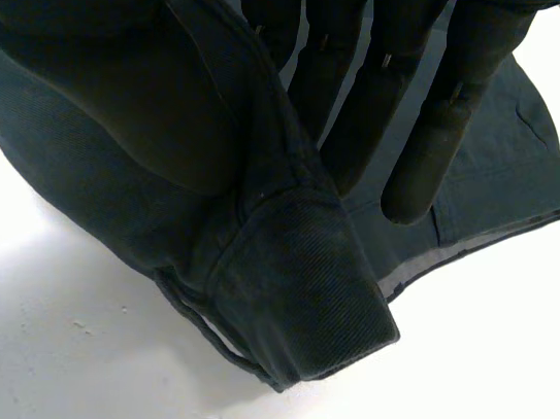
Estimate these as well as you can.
I'm trying to tell which is farther from the camera, the surface at [503, 289] or the surface at [198, 360].

The surface at [503, 289].

Which is the far one, the surface at [542, 333] or the surface at [11, 287]?

The surface at [542, 333].

Depth of the surface at [440, 374] from the viewer? Roughly is fine.

Approximately 22 cm.

